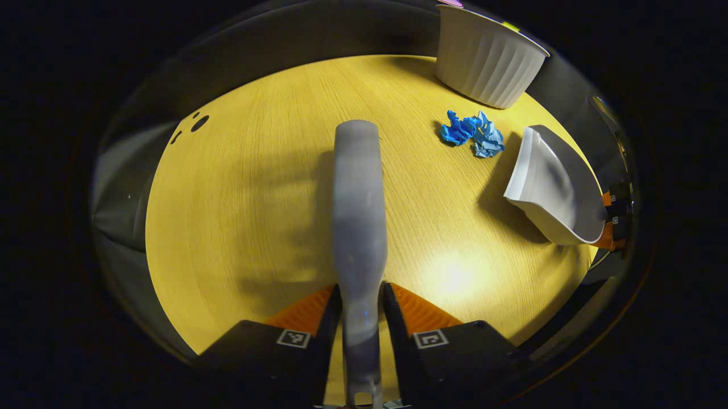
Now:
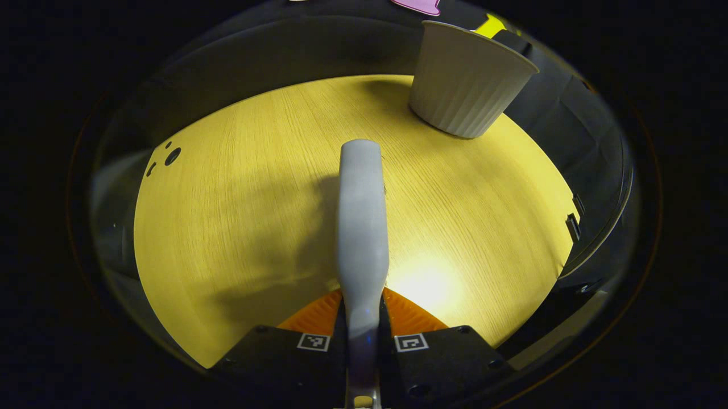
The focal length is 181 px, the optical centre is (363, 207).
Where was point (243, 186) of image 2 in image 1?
[284, 142]
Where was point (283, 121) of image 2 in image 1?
[322, 87]
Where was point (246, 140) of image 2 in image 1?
[284, 103]
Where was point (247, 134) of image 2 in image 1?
[284, 99]
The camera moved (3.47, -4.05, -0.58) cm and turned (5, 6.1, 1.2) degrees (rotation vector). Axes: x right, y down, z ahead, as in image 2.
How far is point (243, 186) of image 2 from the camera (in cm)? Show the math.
Match in image 1: (284, 142)
Lens distortion: too large to triangulate
Depth by eye ≈ 19.7 cm
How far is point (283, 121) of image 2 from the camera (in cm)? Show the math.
Match in image 1: (322, 87)
Lens distortion: too large to triangulate
Depth by eye ≈ 25.2 cm
